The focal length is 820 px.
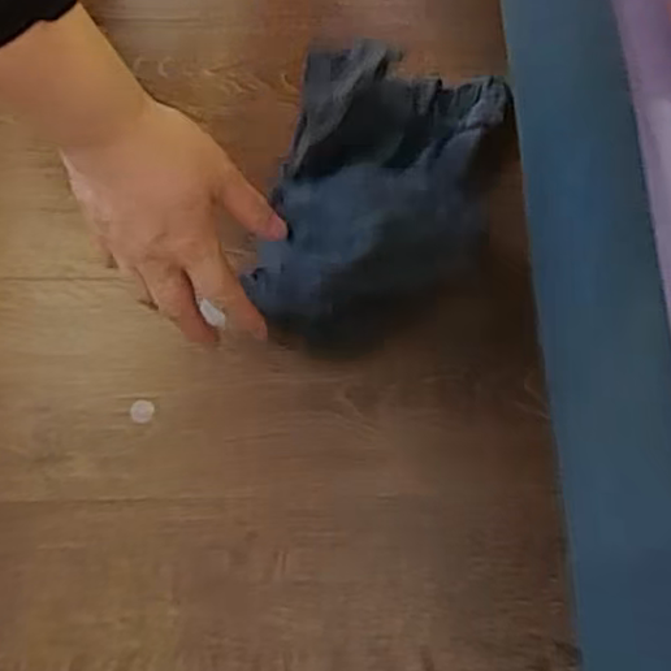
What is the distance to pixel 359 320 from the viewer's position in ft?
2.124

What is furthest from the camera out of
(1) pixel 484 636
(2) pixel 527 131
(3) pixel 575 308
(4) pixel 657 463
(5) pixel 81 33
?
(1) pixel 484 636

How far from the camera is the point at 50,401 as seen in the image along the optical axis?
65.0 centimetres

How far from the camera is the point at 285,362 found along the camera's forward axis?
2.152ft

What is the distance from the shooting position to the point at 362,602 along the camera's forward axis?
25.12 inches

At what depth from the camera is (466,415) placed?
0.655 metres

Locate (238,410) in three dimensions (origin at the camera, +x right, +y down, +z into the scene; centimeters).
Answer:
(-7.3, 5.3, 65.5)

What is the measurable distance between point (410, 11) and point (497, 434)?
1.292 ft

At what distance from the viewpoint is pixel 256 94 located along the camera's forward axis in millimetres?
703

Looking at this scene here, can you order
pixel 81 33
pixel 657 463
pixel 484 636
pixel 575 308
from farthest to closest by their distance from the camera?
pixel 484 636, pixel 575 308, pixel 657 463, pixel 81 33

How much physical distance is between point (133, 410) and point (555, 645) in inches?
13.87

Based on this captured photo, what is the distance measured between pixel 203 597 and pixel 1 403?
0.690 feet

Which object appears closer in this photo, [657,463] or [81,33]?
[81,33]

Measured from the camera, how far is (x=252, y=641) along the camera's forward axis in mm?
633

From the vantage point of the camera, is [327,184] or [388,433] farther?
[388,433]

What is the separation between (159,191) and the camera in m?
0.406

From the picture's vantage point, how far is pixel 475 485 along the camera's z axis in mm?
650

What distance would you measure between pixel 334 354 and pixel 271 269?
0.095 meters

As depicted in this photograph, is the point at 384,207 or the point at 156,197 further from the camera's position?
the point at 384,207

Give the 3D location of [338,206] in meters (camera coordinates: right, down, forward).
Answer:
(0.003, -0.095, 0.583)

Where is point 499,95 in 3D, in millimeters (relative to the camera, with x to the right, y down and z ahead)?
(145, -212, 691)

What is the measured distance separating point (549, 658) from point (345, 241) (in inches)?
13.12

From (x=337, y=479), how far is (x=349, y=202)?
21.3cm
